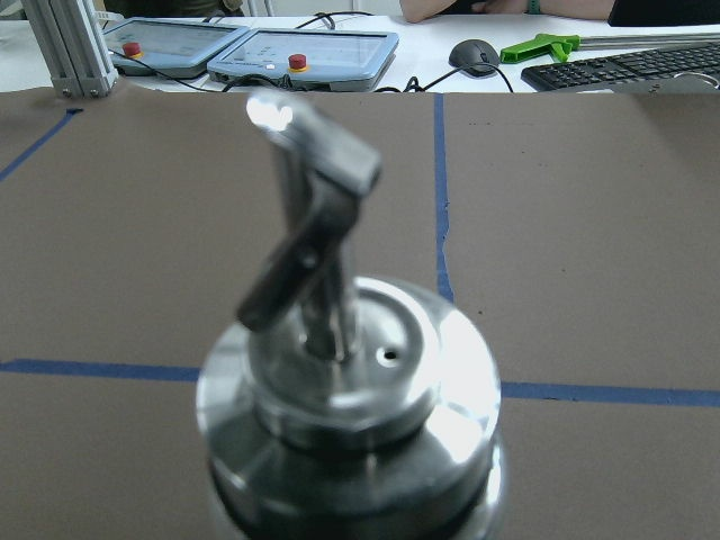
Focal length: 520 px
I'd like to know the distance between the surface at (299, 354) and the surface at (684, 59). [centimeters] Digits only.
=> 98.1
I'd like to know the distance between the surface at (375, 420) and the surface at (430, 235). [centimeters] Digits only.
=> 27.2
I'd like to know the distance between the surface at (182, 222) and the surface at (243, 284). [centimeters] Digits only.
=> 9.6
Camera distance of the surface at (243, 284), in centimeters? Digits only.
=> 35.4
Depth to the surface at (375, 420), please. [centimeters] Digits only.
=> 12.8
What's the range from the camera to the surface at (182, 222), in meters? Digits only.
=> 0.411
